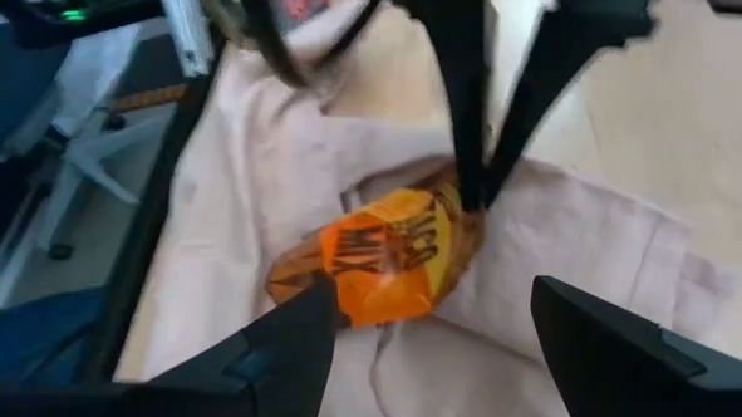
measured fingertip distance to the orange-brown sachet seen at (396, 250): 0.06 m
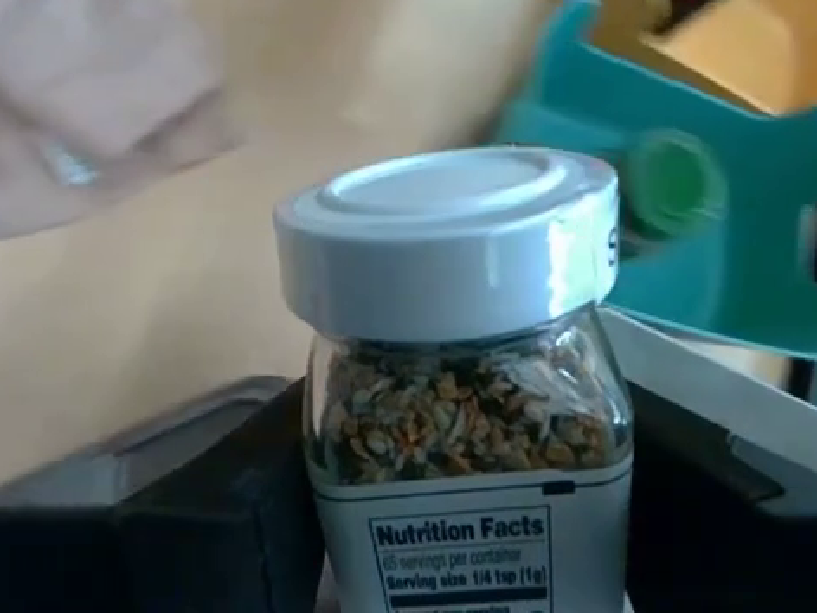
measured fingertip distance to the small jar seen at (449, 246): 0.06 m
